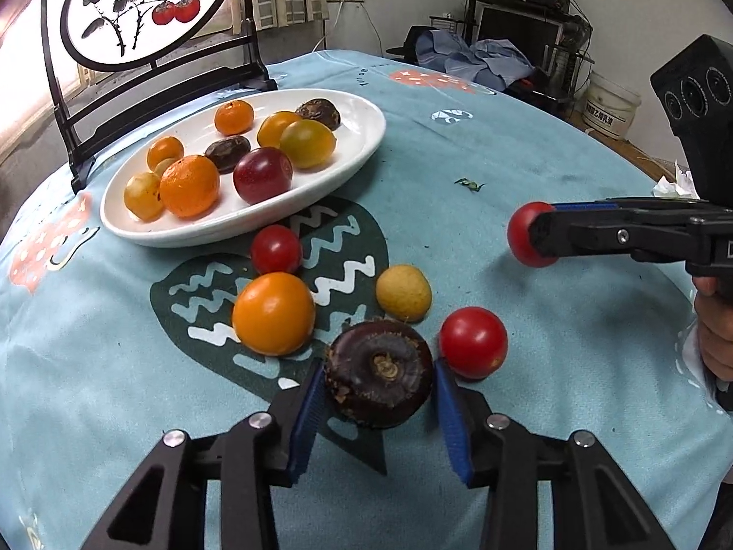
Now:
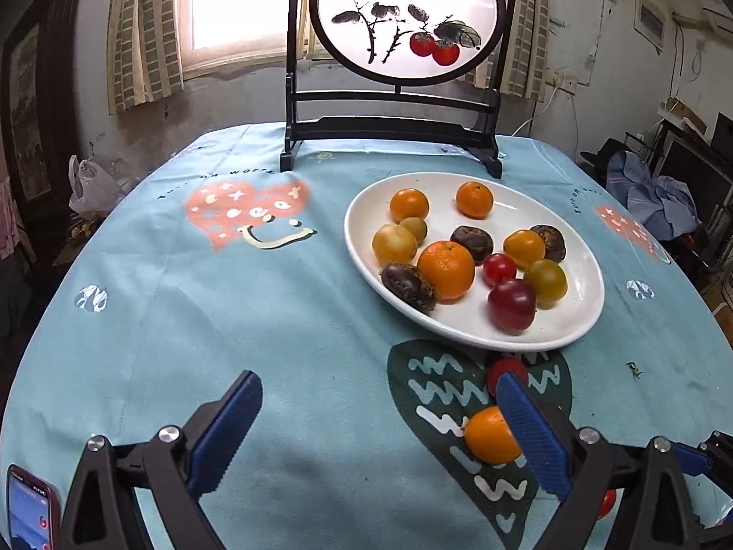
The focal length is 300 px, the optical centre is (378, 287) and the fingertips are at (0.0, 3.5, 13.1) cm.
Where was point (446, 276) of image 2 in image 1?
[181, 188]
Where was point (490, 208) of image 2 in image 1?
[252, 118]
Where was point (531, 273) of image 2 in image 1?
[282, 142]
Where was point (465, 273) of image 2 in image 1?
[204, 177]
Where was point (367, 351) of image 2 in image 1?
[136, 302]
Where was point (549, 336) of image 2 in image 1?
[310, 184]
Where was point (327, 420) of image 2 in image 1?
[122, 386]
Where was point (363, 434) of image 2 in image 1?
[152, 384]
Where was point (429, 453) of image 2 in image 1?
[216, 374]
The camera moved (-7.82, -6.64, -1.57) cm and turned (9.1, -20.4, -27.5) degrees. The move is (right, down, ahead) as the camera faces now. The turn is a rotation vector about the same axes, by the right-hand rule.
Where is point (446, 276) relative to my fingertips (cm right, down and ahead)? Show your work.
Same point in image 1: (181, 188)
Lens distortion: too large to triangulate
Depth: about 21.5 cm
Right of the camera = (x - centre x) * depth / focal length = (446 - 378) * 21.5 / 300 = 4.9 cm
Down from the camera = (y - centre y) * depth / focal length = (276 - 287) * 21.5 / 300 = -0.8 cm
Offset = (right, down, depth) - fingertips = (4.9, -0.8, 21.5) - (0.0, 3.5, 13.1) = (4.9, -4.3, 8.4) cm
Between the fingers? no
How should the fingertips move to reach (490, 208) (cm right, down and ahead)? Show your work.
Same point in image 1: (252, 118)
Lens distortion: too large to triangulate
Depth: about 32.6 cm
Right of the camera: about 13.2 cm
Down from the camera: about -9.3 cm
Offset = (right, down, depth) - fingertips = (13.2, -9.3, 32.6) - (0.0, 3.5, 13.1) = (13.2, -12.8, 19.5) cm
Between the fingers? no
